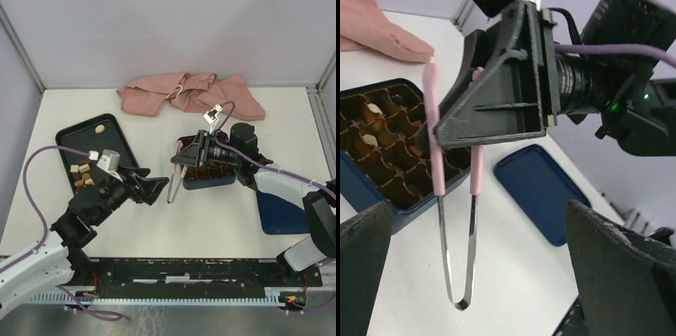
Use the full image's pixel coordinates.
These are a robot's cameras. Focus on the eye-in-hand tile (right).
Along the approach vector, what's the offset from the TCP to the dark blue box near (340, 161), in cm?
14.1
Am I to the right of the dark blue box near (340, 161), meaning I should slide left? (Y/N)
Y
